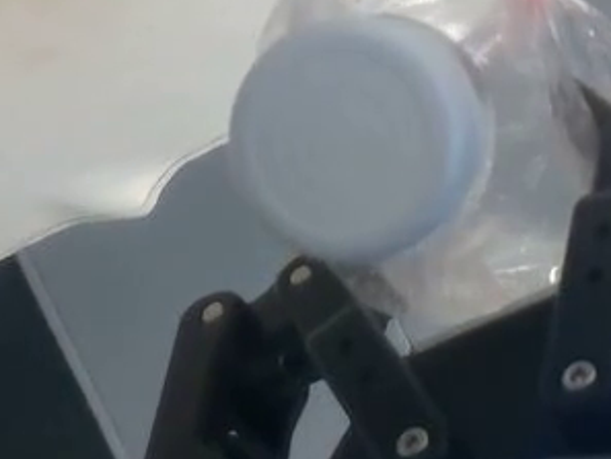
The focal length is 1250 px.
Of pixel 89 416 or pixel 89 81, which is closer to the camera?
pixel 89 81

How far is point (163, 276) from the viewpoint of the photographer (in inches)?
59.14

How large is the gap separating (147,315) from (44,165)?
953 mm

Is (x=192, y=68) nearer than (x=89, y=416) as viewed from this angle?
Yes

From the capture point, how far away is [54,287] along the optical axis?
1532 mm

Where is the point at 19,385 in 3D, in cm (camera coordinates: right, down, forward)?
(-32.3, 17.7, 141.3)

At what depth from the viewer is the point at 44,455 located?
1407mm

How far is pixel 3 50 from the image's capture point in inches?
13.40

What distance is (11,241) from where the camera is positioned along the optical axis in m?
0.80

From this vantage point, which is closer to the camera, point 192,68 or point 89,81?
point 89,81

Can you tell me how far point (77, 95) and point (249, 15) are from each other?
2.67 inches

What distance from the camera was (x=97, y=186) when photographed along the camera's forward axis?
2.382 feet

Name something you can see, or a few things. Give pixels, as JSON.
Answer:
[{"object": "cap", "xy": [358, 140]}]

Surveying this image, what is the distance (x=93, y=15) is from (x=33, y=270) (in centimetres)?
122.2

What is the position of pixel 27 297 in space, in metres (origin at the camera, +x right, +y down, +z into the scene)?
(-0.328, 0.080, 1.481)

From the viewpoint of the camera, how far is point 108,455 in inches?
59.04

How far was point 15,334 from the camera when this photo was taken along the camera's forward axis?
143.9 centimetres

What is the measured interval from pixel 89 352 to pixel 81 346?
0.01m
